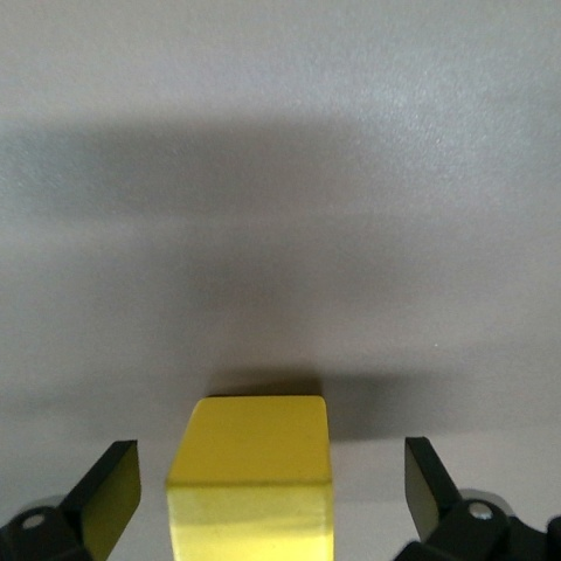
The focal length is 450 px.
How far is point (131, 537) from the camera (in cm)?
19.2
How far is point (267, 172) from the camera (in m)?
0.151
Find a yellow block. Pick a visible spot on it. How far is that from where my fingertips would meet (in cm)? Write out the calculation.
Where the fingertips would meet: pixel (272, 447), depth ≈ 16.4 cm
Yellow block: pixel (253, 479), depth ≈ 13.1 cm
Ahead = object depth − fingertip depth = 13.1 − 16.4 = -3.3 cm
Right of the fingertips ≈ -0.3 cm
Down from the fingertips ≈ -0.2 cm
Total distance = √(ahead² + right² + down²) = √((-3.3)² + (-0.3)² + (-0.2)²) = 3.3 cm
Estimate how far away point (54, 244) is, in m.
0.158
